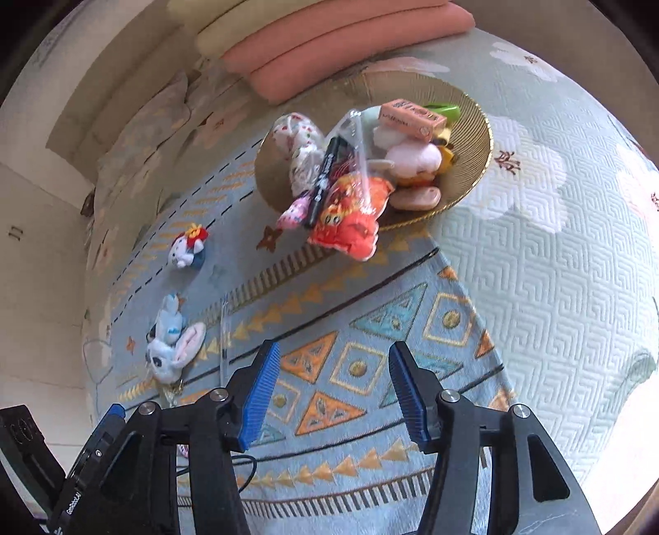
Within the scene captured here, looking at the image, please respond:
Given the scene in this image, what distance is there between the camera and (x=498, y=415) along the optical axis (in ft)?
0.219

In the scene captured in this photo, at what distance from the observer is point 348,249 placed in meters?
0.180

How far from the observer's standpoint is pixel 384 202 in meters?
0.198

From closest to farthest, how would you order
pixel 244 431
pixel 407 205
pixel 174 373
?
1. pixel 244 431
2. pixel 407 205
3. pixel 174 373

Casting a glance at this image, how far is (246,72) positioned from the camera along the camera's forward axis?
1.247 ft

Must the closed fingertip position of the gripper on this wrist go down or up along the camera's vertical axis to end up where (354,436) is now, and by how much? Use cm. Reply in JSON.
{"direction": "down", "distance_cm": 11.4}

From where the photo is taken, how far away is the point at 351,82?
281 mm

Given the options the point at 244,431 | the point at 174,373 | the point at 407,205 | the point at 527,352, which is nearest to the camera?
the point at 244,431

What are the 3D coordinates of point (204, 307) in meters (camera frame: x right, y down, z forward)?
(-0.186, 0.036, 0.330)

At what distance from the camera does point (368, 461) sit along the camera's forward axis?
0.202 m

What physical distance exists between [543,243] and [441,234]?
118mm

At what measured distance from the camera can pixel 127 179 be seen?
0.740 metres

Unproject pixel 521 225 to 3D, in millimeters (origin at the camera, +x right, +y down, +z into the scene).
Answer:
(198, -60, 212)

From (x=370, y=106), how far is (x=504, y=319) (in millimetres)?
321

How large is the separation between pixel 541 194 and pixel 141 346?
0.676 m

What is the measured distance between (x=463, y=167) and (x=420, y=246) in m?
0.098

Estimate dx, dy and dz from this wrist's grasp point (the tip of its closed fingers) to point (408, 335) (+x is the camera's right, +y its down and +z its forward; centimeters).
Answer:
(6.8, 1.3, 9.8)

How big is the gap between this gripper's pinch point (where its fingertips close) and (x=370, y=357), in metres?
0.115

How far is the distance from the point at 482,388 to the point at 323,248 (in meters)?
0.221

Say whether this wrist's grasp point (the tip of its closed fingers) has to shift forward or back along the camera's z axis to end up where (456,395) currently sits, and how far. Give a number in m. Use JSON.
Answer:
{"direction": "back", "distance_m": 0.055}

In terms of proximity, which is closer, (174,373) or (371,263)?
(371,263)

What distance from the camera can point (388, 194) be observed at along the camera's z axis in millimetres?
201

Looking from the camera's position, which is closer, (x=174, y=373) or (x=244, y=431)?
(x=244, y=431)

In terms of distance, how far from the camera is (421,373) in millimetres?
90

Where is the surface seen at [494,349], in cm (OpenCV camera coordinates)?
(14.5, 6.1, 19.2)

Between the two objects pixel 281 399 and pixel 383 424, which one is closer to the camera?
pixel 383 424

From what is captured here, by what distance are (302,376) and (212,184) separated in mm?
386
